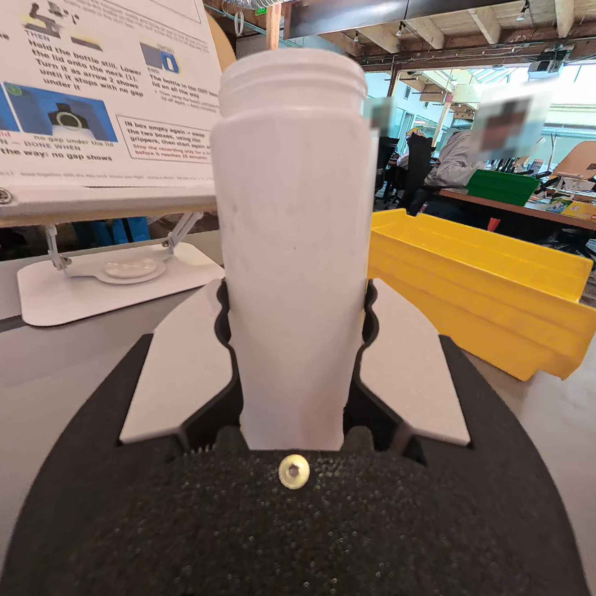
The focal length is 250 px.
Depth of the spot at (x=327, y=173) from the viewer? Reply in plain English. It's 84 mm away.
I want the one farther from the camera, the spot at (x=521, y=418) or the spot at (x=314, y=384). Reply in plain English. The spot at (x=521, y=418) is further away.
How far is it from the spot at (x=304, y=557) over to the spot at (x=122, y=172)? Reply in plain English. ~299 mm
Tell me how far into the scene the spot at (x=543, y=445) sits, measured from the camera. Reply in plain English. Roughly 211 mm from the viewpoint.
